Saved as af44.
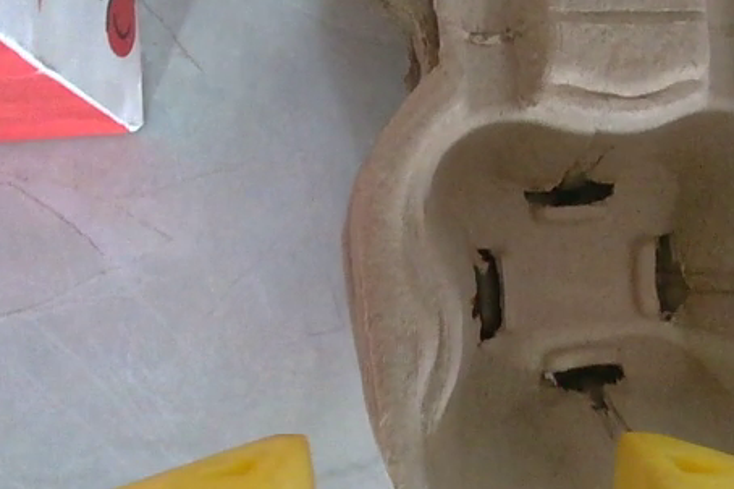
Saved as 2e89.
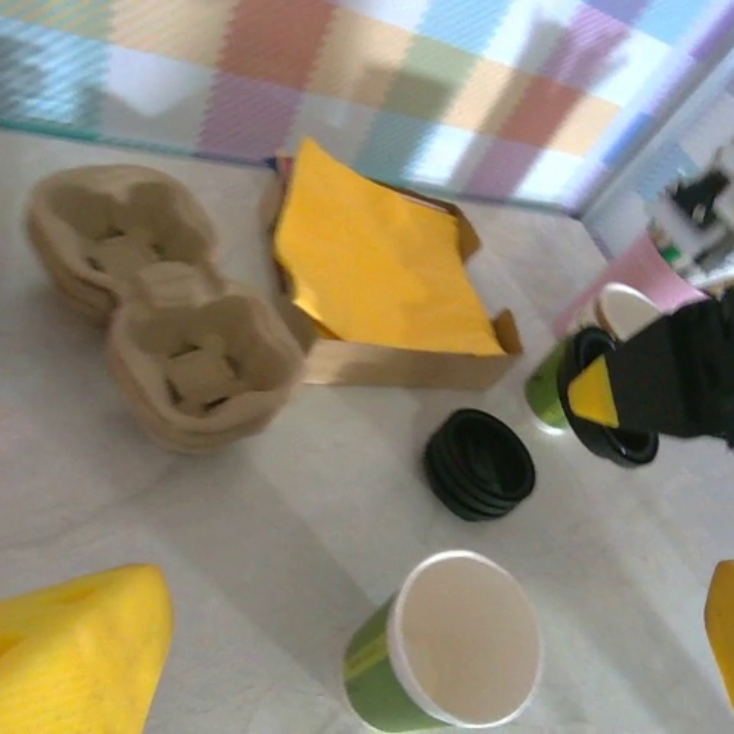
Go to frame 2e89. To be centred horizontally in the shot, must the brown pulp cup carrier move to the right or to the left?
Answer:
right
